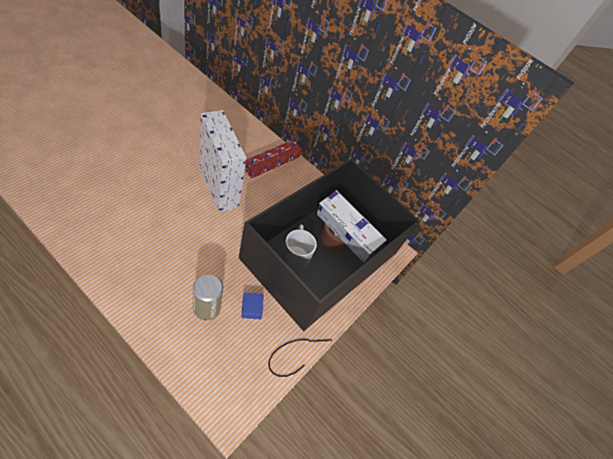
the can near (207,297) camera depth ... 91.3 cm
depth at the box near (221,160) ... 102.7 cm
distance from the mug near (298,246) to the can near (207,297) ... 33.8 cm
more distant of the point at (391,212) / the point at (510,302) ... The point at (510,302)
the mug near (298,246) camera range ... 117.1 cm
real distance the point at (218,156) to the point at (510,302) ... 163.0 cm
proximity winner the point at (294,158) vs the point at (263,228) ... The point at (263,228)
